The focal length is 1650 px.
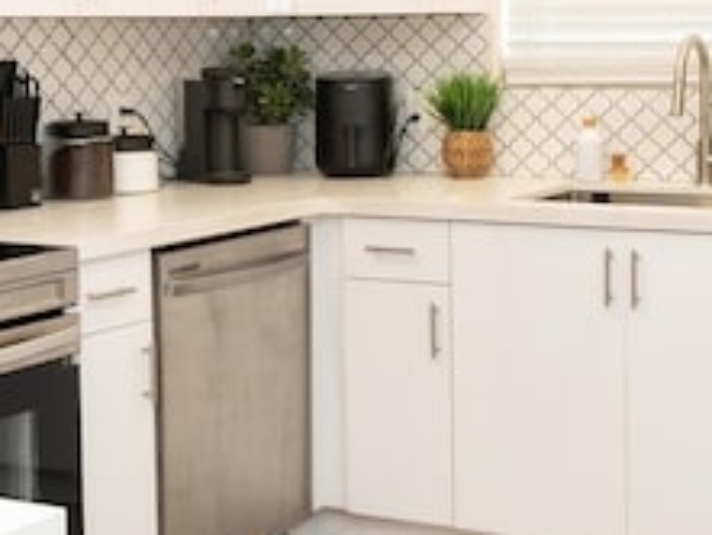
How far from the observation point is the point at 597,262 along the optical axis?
3681 mm

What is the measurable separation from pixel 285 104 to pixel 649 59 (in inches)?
39.7

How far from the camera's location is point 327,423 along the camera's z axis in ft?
13.4

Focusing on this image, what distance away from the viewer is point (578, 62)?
173 inches

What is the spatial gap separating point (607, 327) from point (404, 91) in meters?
1.19

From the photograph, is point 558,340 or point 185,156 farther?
point 185,156

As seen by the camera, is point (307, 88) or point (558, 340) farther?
point (307, 88)

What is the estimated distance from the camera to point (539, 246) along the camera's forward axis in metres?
3.75

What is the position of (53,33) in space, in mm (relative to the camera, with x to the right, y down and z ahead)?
(-744, -579, 4132)

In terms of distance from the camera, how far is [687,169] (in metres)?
4.22

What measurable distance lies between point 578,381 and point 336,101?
108cm

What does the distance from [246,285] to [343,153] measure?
72 cm

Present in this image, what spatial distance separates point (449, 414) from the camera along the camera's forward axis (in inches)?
155

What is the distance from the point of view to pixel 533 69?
14.6ft

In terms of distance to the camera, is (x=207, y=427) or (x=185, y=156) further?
(x=185, y=156)

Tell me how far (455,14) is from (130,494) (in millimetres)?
1648

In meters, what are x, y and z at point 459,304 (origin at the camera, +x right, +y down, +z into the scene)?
(0.24, 0.09, 3.88)

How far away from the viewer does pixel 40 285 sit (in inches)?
126

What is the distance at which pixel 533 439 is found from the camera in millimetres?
3834

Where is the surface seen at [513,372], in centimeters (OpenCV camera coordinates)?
(37, 24, 383)

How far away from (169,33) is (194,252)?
1.11 m
